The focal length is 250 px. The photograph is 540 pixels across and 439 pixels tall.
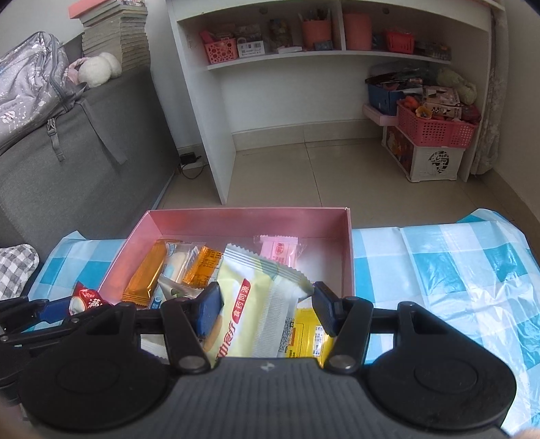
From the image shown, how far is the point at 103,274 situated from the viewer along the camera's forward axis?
289 mm

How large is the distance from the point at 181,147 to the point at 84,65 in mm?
630

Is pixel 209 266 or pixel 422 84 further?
pixel 422 84

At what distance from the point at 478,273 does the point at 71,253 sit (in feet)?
1.889

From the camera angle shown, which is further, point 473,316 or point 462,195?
point 462,195

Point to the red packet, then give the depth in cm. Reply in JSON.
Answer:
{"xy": [86, 299], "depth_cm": 16.8}

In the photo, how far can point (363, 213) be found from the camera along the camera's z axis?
2.547 feet

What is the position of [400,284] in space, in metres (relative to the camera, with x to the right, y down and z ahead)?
(0.131, 0.064, 0.226)

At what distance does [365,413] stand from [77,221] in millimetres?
638

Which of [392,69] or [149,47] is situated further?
[392,69]

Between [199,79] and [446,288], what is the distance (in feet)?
2.583

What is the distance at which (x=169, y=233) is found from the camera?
321mm

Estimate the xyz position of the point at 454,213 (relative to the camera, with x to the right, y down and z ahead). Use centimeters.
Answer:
(63.5, -2.6, 70.6)

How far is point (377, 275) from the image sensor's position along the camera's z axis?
24.0cm

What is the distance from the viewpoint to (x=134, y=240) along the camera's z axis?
0.923 feet

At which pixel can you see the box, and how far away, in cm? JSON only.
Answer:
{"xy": [248, 219], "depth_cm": 28.1}

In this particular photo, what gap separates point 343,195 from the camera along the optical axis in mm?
850

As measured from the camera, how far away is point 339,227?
10.24 inches

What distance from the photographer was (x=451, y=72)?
0.632 metres

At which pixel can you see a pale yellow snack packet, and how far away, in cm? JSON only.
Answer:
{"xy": [258, 304], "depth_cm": 12.4}
